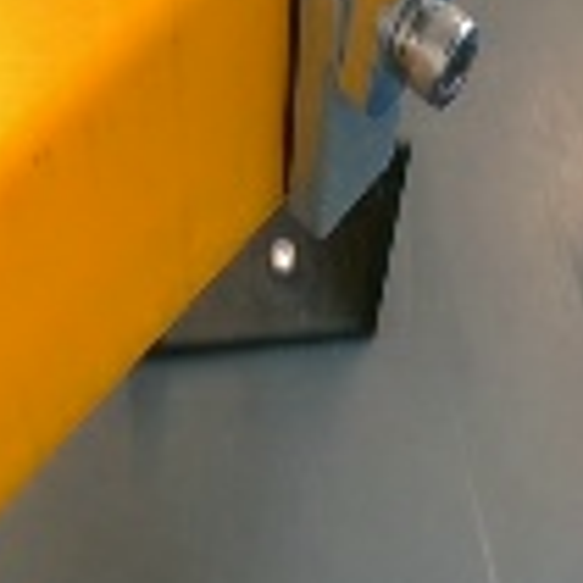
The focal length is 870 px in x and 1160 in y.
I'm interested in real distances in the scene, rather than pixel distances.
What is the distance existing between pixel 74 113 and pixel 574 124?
0.312 meters

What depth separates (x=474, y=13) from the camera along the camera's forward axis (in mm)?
410

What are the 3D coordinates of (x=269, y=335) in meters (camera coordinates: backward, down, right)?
(-0.309, 0.012, -0.008)

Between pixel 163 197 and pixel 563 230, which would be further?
pixel 563 230

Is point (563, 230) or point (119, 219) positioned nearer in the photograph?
point (119, 219)

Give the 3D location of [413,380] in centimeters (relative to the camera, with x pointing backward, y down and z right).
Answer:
(-31.3, 2.4, 4.3)

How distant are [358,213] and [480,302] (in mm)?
57

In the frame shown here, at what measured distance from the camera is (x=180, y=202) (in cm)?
13.7

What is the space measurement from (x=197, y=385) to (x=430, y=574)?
0.299ft

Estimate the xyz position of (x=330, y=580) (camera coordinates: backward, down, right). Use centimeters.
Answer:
(-27.6, 6.8, 1.2)

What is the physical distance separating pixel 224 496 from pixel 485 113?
17.7cm

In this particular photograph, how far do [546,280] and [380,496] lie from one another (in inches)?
3.91

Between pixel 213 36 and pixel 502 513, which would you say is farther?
pixel 502 513

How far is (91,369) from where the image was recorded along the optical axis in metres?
0.137

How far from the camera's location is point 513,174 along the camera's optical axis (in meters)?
0.364

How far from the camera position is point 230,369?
30.9 centimetres

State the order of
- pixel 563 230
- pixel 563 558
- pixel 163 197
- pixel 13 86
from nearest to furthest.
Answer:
pixel 13 86, pixel 163 197, pixel 563 558, pixel 563 230

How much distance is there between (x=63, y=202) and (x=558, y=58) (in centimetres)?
33.2

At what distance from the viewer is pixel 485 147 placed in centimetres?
37.0

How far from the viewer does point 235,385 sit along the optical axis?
0.306 m

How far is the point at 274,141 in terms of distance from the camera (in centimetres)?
15.3

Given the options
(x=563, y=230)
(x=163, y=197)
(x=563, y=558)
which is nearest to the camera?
(x=163, y=197)

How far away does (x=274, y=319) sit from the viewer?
31.2 cm
